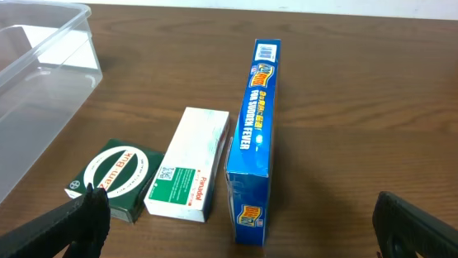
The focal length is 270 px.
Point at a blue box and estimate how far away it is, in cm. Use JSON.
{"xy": [249, 159], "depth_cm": 16.3}
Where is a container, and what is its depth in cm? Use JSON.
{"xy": [40, 74], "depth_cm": 25.9}
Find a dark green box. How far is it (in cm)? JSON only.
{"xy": [121, 169], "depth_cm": 24.4}
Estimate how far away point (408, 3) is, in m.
0.564
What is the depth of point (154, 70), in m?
0.400
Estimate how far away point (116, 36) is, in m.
0.469
